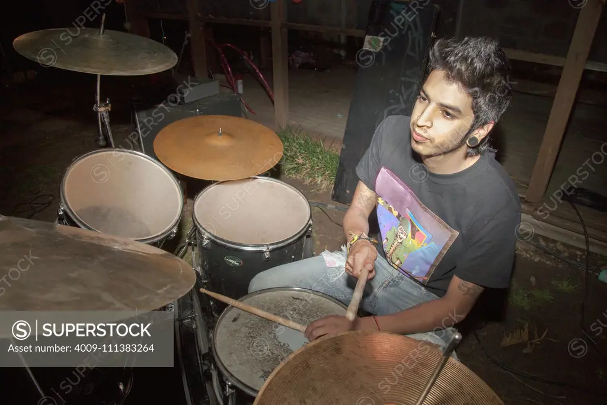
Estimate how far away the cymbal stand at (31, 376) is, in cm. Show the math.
Endpoints: (21, 353), (42, 404)
Physical size ~ 18.8 cm
Size in pixels = sqrt((42 - 21)**2 + (404 - 353)**2) = 55 px
Focal length ~ 370 px
Depth = focal length * physical size / size in pixels = 370 * 18.8 / 55 = 126.5 cm
